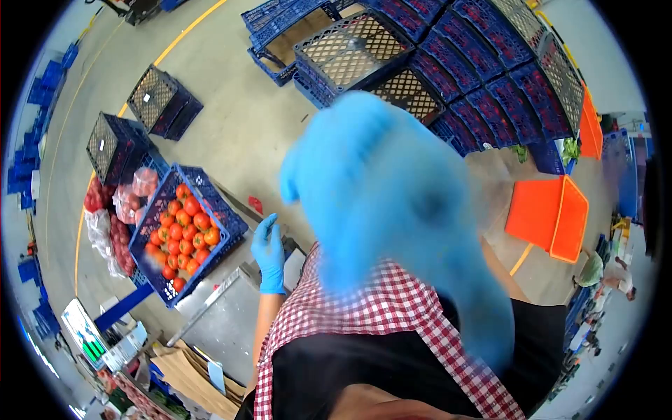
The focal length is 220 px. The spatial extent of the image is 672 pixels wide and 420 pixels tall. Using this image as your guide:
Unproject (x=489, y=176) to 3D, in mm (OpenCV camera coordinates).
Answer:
(1197, -237, 1296)

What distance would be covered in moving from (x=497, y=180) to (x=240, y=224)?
173.2cm

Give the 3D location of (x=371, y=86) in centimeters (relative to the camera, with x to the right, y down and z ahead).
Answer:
(20.1, -61.4, 95.7)

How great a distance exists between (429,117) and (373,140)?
0.343 metres

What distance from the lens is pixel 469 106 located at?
863 millimetres

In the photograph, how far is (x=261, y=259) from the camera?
40.5 cm

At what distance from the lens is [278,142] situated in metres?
1.359

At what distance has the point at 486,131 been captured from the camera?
2.937ft

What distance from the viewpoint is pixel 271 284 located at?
39.1 centimetres

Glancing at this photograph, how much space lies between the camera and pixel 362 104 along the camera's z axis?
1009 mm

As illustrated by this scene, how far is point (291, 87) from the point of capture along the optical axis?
4.057ft

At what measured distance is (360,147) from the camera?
1099 millimetres

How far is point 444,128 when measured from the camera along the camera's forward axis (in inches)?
45.69

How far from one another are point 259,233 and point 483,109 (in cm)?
109.9

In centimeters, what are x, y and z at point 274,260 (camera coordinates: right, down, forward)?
(-11.0, 10.1, 39.6)
